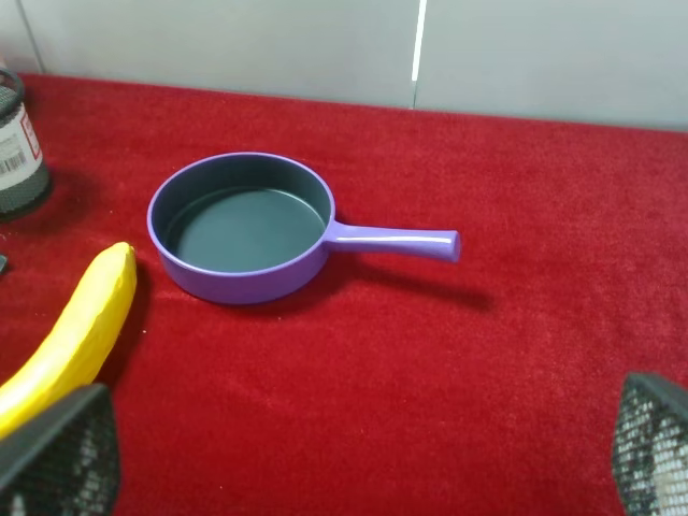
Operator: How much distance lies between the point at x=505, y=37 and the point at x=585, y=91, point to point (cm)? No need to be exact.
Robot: About 11 cm.
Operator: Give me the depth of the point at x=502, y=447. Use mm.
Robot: About 418 mm.
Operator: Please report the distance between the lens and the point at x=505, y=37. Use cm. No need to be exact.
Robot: About 66 cm.
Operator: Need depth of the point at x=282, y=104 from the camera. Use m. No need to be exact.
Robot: About 0.69 m.
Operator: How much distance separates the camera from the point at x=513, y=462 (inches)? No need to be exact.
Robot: About 16 in.
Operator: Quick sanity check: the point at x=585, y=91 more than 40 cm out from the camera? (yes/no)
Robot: Yes.
